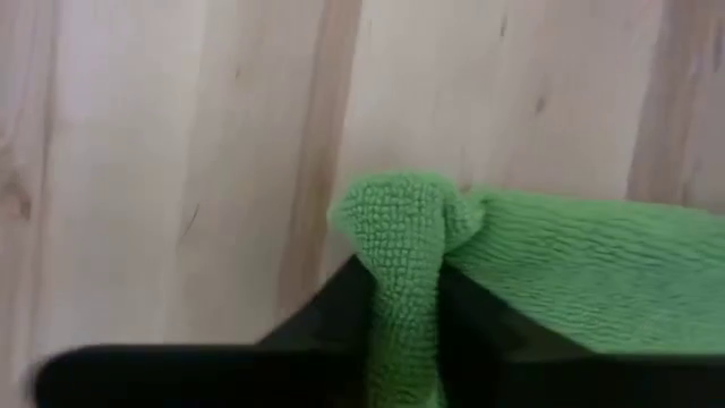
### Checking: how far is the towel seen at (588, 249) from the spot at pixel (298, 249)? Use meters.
It's about 0.080m.

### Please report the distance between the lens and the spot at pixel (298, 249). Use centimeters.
The spot at pixel (298, 249) sits about 10.7cm away.

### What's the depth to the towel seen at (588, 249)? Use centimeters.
It's roughly 9.7cm from the lens.

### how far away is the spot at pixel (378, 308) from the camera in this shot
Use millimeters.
That's 83mm.

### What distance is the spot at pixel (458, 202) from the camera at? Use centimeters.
Somewhere near 9.1cm.

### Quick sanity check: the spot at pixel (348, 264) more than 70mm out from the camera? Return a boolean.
true

